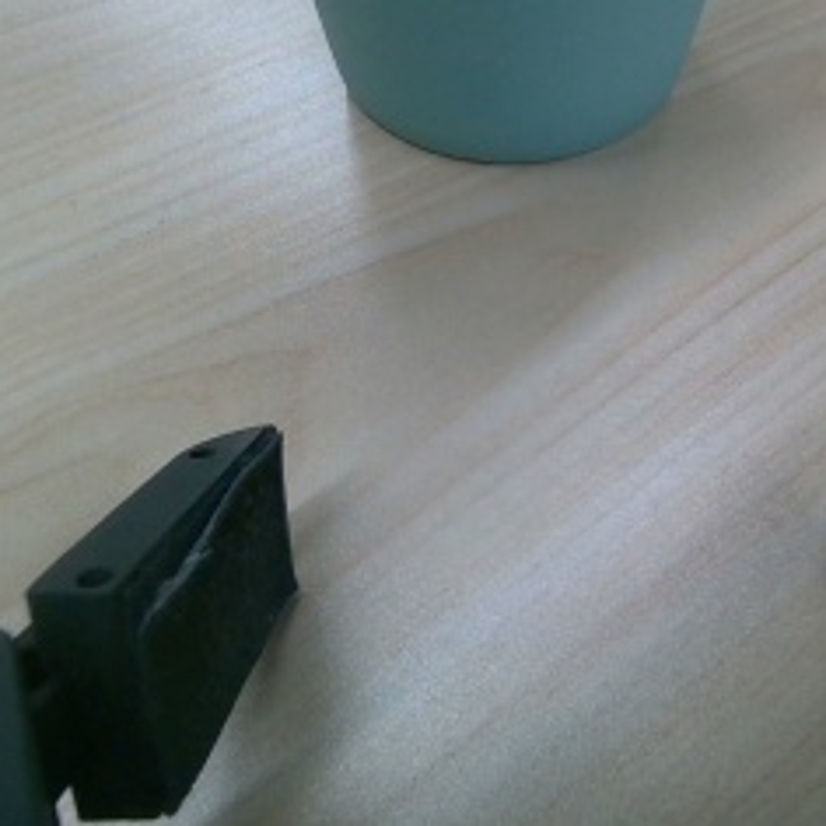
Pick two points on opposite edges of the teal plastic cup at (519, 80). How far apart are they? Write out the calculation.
Real span ≈ 6.1 cm
Endpoints: (344, 80), (677, 80)
Span in the image = 677 − 344 = 333 px
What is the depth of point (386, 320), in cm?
12.4
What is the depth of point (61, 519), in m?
0.107
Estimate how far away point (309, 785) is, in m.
0.092
